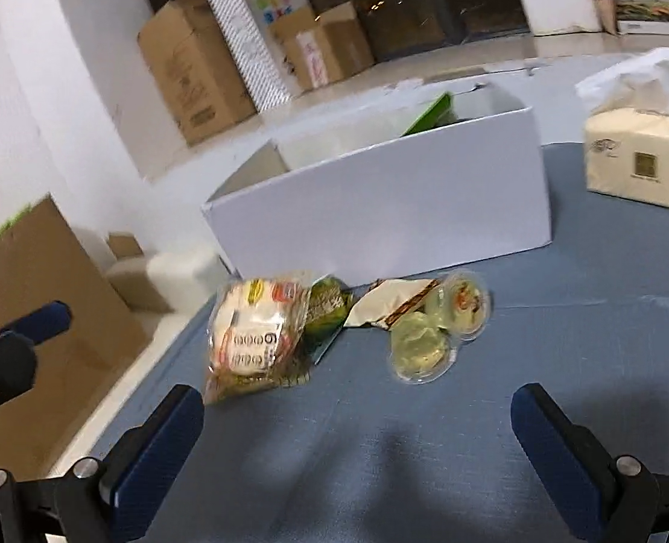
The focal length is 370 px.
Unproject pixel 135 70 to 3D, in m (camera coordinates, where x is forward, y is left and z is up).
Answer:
(0.818, 0.563, 0.562)

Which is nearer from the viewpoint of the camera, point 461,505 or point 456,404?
point 461,505

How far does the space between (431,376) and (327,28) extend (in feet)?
2.76

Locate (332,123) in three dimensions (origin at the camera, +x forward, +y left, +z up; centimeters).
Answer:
(44.6, 0.4, 18.8)

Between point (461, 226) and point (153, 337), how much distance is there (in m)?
0.92

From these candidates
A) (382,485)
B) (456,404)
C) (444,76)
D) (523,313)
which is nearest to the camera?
(382,485)

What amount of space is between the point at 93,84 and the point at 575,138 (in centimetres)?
105.5

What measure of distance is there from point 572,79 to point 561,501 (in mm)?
475

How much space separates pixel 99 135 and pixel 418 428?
3.557 feet

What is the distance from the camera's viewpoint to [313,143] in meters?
0.46

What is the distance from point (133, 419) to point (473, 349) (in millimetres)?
311

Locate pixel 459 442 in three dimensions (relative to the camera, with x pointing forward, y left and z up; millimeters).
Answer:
(180, -68, -94)

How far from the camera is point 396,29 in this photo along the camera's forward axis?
2.900 ft

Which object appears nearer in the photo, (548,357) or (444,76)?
(548,357)

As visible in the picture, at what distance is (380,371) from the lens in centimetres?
24.6

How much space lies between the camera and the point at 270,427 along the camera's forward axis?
0.24m

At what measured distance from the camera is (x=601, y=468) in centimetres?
5.6

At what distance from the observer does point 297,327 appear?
26.0 centimetres

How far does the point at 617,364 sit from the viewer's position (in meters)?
0.17

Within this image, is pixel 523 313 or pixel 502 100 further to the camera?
pixel 502 100

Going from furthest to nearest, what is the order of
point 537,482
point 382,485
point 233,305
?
1. point 233,305
2. point 382,485
3. point 537,482

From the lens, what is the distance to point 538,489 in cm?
13.8

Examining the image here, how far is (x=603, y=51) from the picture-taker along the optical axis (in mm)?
316
